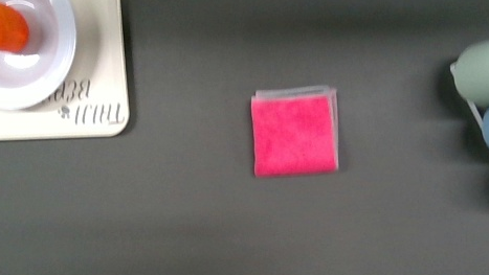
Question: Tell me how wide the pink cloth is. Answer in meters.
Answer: approximately 0.119 metres

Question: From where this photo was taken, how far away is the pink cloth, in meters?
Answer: approximately 0.572 metres

